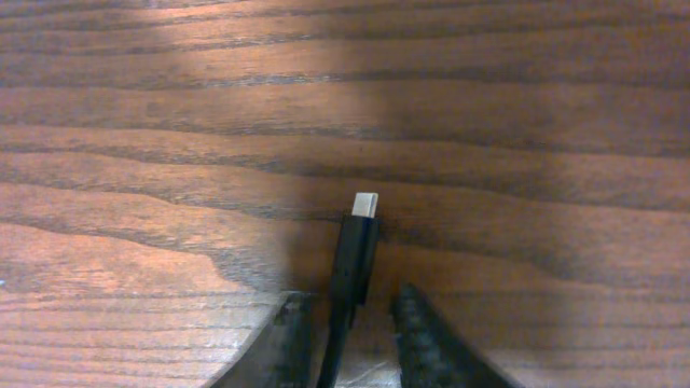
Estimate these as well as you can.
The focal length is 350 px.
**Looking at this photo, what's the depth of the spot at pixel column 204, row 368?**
108 mm

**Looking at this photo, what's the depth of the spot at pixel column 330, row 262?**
102 mm

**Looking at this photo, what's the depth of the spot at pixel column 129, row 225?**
112 mm

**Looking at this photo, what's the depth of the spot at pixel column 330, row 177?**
102 mm

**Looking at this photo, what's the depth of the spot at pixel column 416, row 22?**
100 mm

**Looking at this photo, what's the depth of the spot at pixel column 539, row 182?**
94 mm

